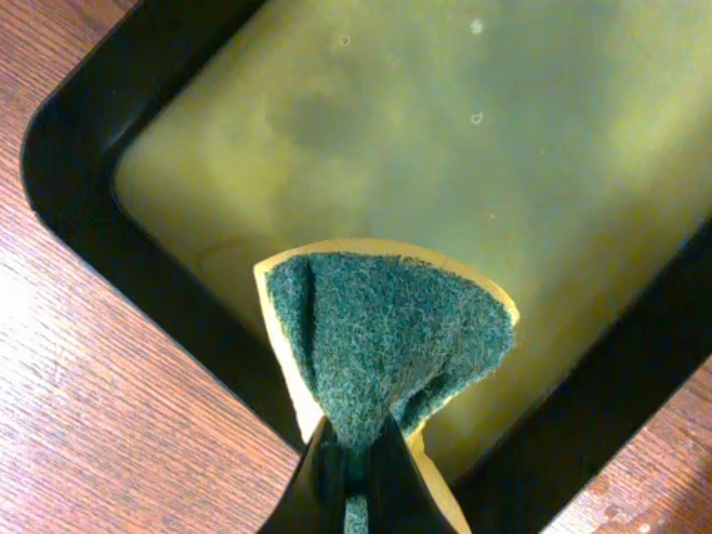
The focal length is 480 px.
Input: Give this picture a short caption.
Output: Gripper holding a scrubbing sponge
Input: Need the closer of the dark green-black tray at pixel (71,149) and the point at (144,453) to the camera. Reply in plain English.
Output: Pretty sure it's the dark green-black tray at pixel (71,149).
Input: Compute the depth of the point at (306,217) in camera coordinates. Reply in plain English.
Output: Around 17.2 centimeters.
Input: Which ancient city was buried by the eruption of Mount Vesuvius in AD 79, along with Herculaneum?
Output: The Roman city of Pompeii was buried by the eruption.
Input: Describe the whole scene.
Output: A sponge with a rough green side and a yellow edge is bent between the black jaws of a gripper. Behind it is a dark tray with a cloudy, yellowish-green inside. The tray rests on a reddish-brown wood-grain surface with a bright patch of glare on the left.
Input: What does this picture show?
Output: A black gripper pinches a green and yellow sponge over a dark tray on a wood-grain surface.
